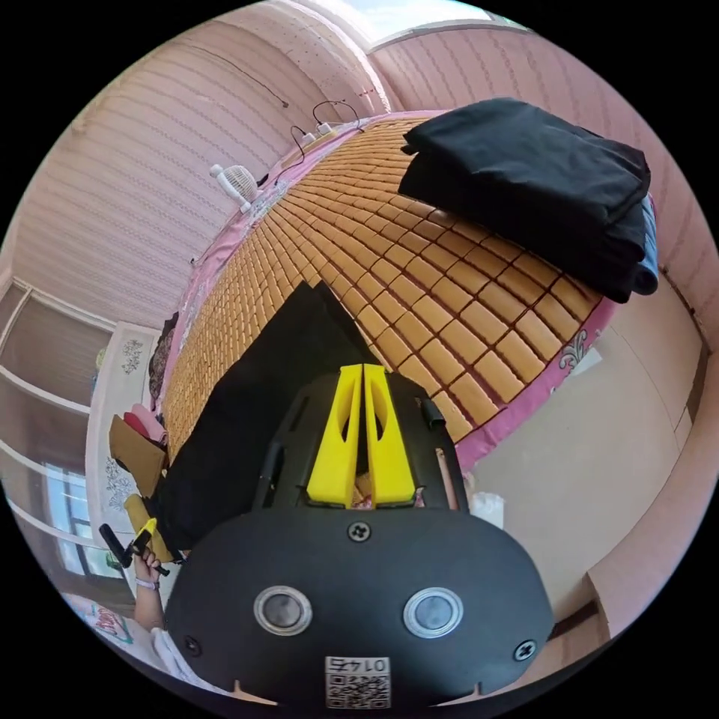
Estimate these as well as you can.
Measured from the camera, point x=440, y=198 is 15.9 cm away.
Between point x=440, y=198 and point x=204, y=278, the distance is 117.1 cm.
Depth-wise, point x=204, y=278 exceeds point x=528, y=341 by 73.1 cm.
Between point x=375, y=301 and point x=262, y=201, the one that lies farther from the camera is point x=262, y=201.
